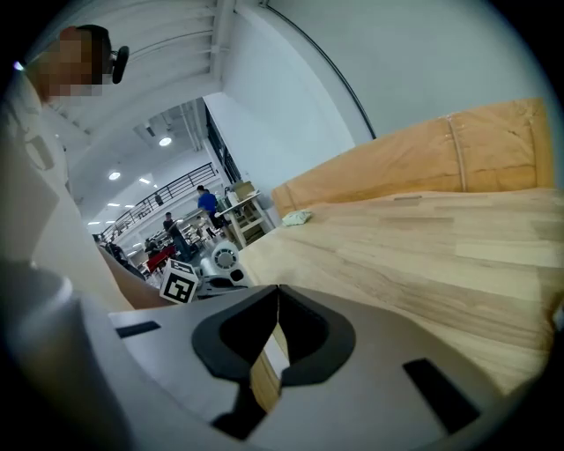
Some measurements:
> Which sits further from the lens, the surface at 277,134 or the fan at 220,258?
The farther one is the surface at 277,134.
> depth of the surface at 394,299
About 16.9 centimetres.
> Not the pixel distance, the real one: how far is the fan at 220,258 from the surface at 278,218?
My estimate is 149.7 centimetres.
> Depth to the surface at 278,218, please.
Looks like 175.5 centimetres.
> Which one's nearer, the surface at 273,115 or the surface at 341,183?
It's the surface at 341,183.
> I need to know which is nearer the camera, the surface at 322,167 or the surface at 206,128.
The surface at 322,167 is closer to the camera.
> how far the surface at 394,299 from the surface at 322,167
~80.0 centimetres
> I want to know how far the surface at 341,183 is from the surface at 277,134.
My estimate is 74.9 centimetres.
